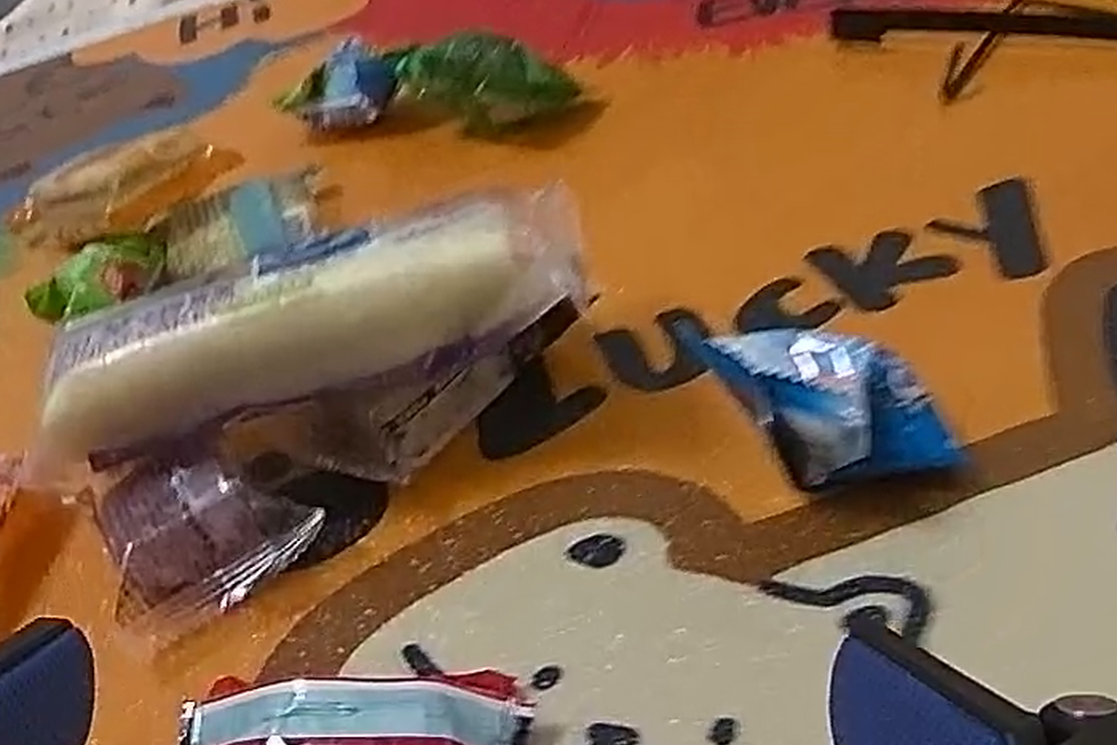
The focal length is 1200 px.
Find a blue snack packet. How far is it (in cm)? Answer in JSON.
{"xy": [846, 413], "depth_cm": 22.4}
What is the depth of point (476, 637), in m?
0.24
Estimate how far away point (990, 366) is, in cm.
27.0
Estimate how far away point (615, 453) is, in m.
0.28
